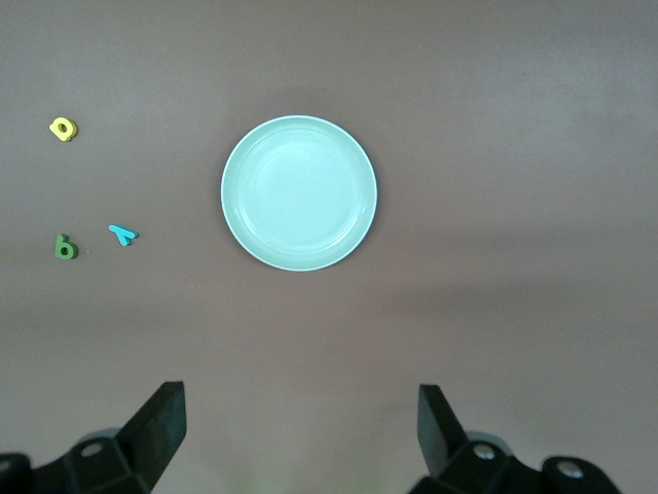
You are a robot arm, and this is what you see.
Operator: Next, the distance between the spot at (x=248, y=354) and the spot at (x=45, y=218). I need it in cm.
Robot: 33.2 cm or so.
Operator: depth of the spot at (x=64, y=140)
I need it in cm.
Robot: I'd say 50.2 cm.
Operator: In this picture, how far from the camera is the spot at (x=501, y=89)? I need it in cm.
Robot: Roughly 50.7 cm from the viewpoint.
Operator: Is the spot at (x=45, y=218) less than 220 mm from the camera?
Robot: nope
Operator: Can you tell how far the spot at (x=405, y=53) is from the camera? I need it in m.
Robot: 0.495 m.
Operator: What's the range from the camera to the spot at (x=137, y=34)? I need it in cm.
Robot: The camera is 48.2 cm from the spot at (x=137, y=34).
